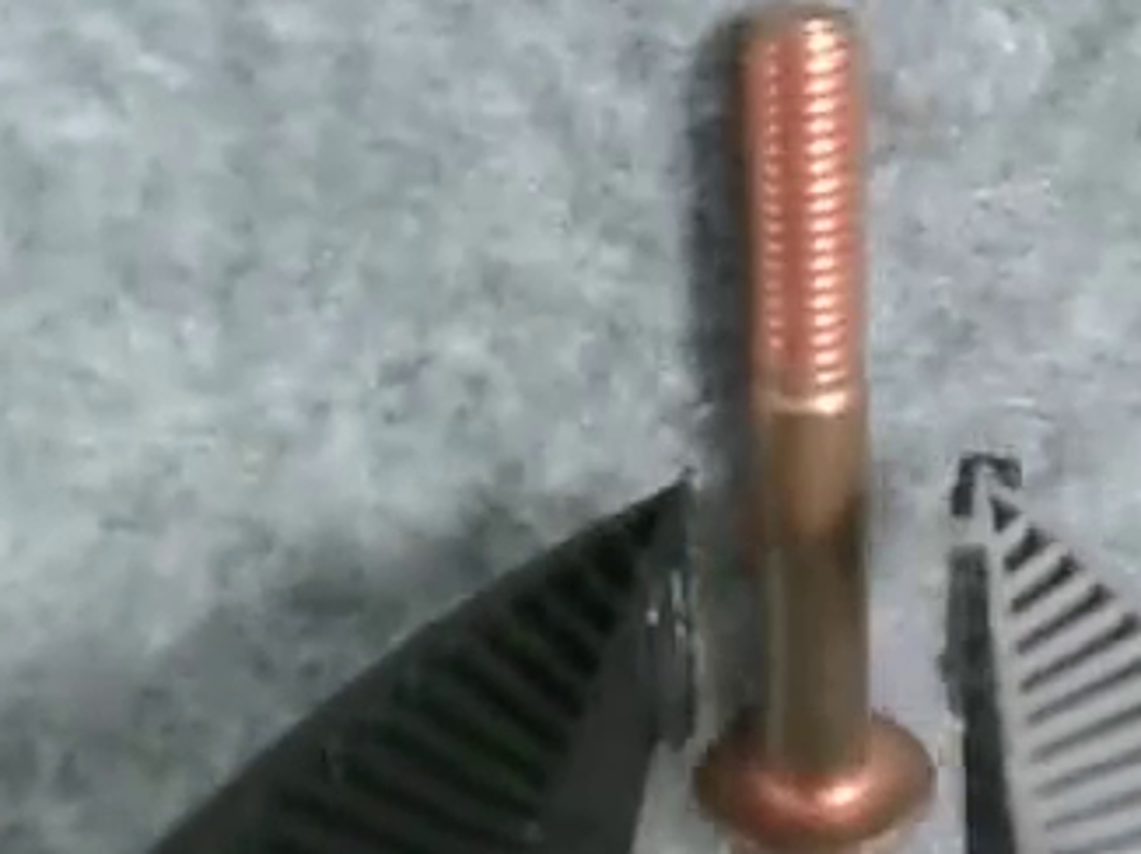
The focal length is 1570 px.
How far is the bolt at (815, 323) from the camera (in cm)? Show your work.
Physical size ~ 7.0 cm
Edges: (815, 8), (815, 852)
Apparent size = 852 - 8 = 844 px
Distance from the camera = focal length * physical size / apparent size = 1570 * 7.0 / 844 = 13.0 cm
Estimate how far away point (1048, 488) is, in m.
0.141
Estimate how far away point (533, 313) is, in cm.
12.8
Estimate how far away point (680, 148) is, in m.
0.123
